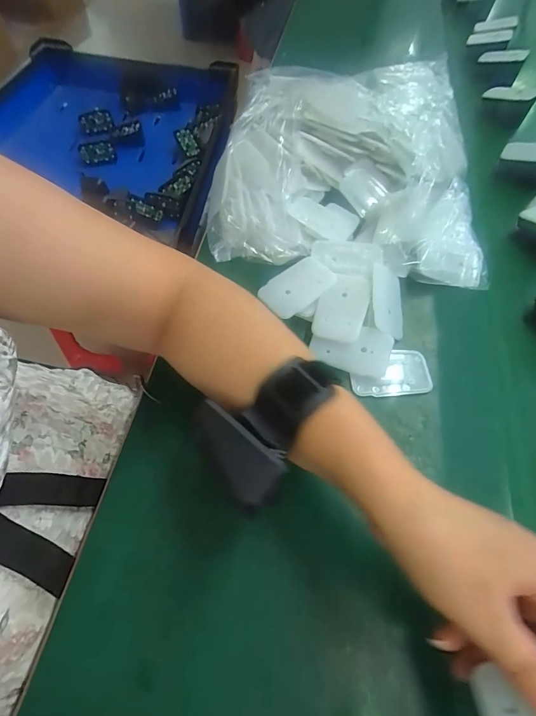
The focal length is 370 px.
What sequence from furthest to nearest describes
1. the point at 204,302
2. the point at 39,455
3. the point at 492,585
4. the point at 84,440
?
the point at 84,440, the point at 39,455, the point at 204,302, the point at 492,585

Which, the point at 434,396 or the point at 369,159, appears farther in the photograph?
the point at 369,159

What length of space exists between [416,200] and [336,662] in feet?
1.239

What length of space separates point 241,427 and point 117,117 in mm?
832

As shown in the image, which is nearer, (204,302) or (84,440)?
(204,302)

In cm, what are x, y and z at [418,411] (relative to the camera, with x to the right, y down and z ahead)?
(12.4, 4.4, 30.3)

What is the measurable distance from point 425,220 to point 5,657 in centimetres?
48.5

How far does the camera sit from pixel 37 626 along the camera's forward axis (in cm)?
26.8

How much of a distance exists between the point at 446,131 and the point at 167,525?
47.1 cm

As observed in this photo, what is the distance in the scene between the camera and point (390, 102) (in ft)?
1.330

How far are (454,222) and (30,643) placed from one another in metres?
0.508

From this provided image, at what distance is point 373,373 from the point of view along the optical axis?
1.034ft

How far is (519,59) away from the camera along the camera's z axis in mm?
514

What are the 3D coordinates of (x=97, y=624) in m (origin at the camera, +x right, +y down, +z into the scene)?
(-0.118, 0.184, 0.255)

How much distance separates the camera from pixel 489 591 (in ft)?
0.526

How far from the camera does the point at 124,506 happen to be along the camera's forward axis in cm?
28.3

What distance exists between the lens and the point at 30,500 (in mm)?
266

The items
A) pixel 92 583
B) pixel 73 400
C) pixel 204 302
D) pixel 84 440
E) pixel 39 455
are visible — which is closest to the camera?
pixel 204 302

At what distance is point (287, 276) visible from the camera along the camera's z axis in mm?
345

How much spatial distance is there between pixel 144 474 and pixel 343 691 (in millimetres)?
195

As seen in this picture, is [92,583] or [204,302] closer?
[204,302]

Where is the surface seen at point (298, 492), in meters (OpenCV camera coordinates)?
(0.024, 0.107, 0.293)

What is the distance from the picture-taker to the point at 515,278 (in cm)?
38.2
